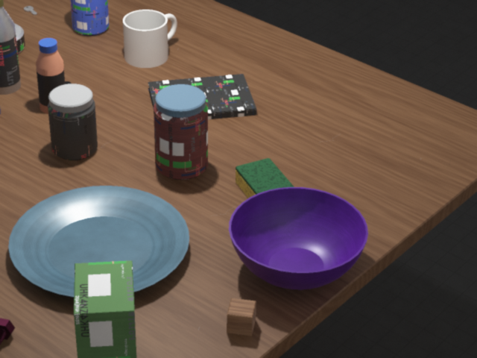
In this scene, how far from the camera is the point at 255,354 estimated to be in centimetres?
159.0

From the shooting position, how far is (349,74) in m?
2.183

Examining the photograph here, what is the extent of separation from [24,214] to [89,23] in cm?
58.4

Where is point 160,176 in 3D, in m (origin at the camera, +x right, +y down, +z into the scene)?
(-0.124, -0.004, 1.916)

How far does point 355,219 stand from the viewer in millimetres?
1735

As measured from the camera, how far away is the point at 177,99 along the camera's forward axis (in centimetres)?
185.4

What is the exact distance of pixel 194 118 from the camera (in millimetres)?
1845

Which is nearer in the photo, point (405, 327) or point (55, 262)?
point (55, 262)

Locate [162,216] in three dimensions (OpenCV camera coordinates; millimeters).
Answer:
(-115, 57, 1807)

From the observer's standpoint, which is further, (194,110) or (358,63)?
(358,63)

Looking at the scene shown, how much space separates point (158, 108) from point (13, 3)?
67.3cm

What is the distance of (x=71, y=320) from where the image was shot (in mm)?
1639

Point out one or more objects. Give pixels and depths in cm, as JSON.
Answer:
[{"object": "jar", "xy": [181, 132], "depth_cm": 184.9}]

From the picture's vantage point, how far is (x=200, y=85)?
2119 mm

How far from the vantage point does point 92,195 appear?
184.5cm

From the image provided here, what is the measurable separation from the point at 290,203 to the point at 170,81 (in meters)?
0.451

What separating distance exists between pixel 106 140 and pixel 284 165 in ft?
0.985

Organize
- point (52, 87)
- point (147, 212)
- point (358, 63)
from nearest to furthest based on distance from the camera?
1. point (147, 212)
2. point (52, 87)
3. point (358, 63)
